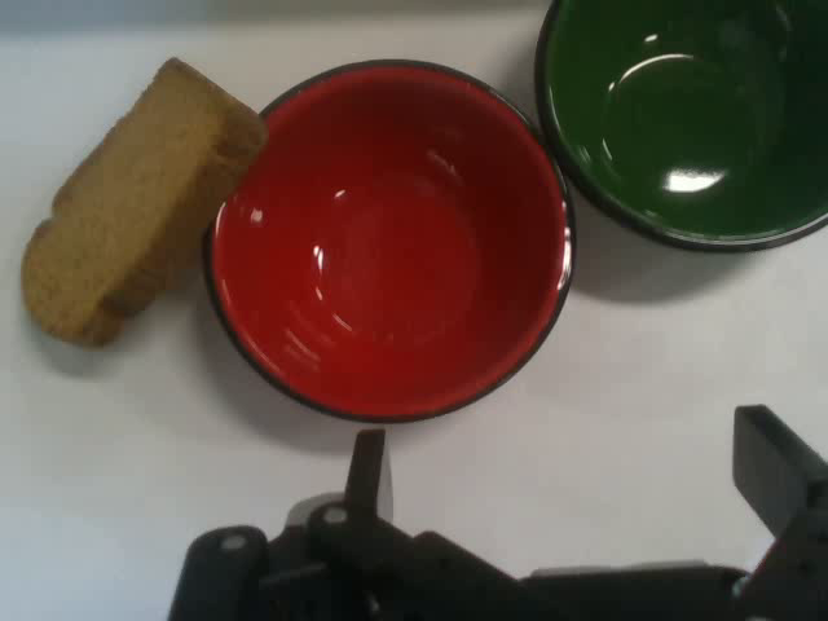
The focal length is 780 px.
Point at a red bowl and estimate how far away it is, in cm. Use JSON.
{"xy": [388, 239], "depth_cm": 37.8}
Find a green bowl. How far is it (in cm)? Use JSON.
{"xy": [686, 117], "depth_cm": 38.5}
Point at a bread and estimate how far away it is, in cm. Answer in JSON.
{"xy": [128, 220], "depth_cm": 33.7}
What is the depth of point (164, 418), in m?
0.375
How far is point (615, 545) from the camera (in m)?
0.365
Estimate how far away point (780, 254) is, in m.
0.382
